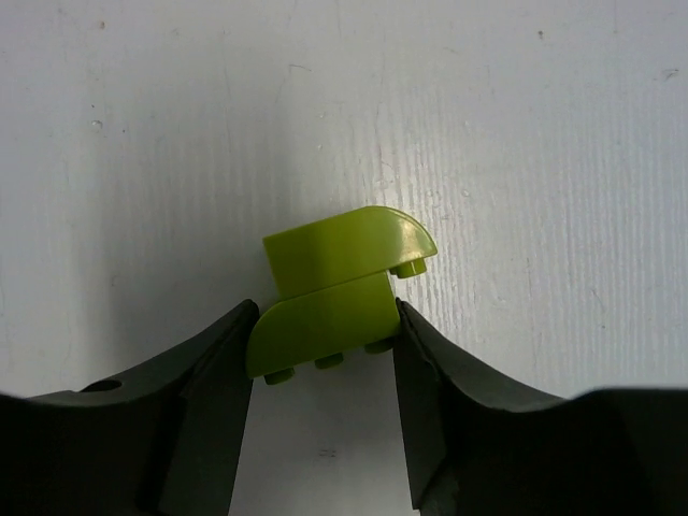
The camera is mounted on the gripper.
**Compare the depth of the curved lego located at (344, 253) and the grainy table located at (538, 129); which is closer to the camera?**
The curved lego.

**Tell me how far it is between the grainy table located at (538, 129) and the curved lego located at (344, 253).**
91 mm.

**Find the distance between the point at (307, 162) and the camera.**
150 mm.

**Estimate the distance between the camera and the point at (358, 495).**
156 mm.

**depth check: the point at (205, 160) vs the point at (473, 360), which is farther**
The point at (205, 160).

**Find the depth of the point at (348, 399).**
155 mm.

